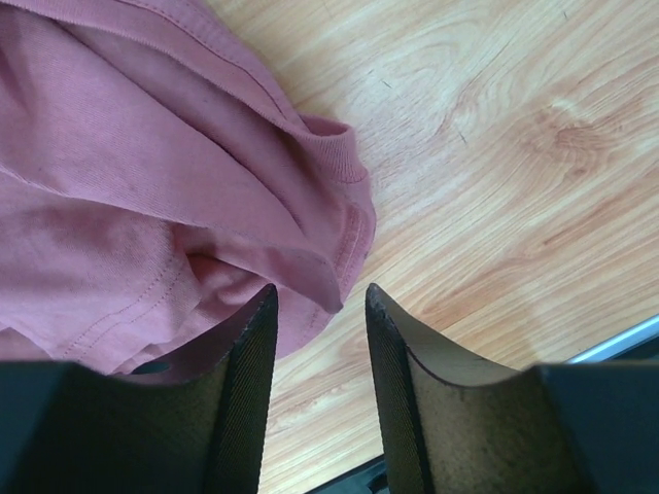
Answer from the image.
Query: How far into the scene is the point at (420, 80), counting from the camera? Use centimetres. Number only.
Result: 16.5
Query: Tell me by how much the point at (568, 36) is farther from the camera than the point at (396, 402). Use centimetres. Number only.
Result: 7.2
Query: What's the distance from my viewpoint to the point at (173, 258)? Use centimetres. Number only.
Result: 16.0
